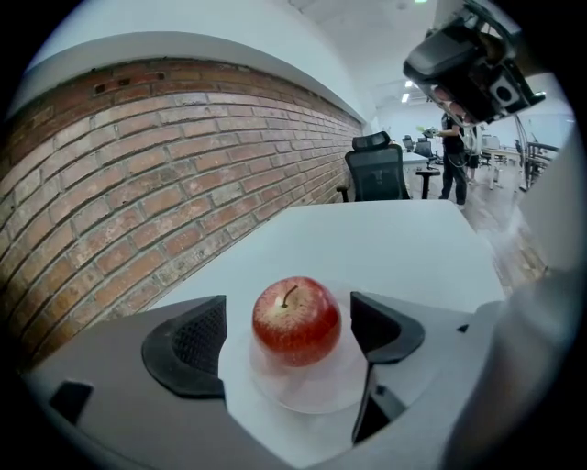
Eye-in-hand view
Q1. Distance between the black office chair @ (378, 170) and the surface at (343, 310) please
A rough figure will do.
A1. 130 centimeters

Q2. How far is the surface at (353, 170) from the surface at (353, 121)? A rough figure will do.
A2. 131 centimeters

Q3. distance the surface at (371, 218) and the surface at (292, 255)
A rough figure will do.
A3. 22 centimeters

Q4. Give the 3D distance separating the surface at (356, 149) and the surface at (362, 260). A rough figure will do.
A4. 130 centimeters

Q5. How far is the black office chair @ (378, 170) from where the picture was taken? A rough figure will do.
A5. 104 centimeters

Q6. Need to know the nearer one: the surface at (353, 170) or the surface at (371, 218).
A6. the surface at (371, 218)

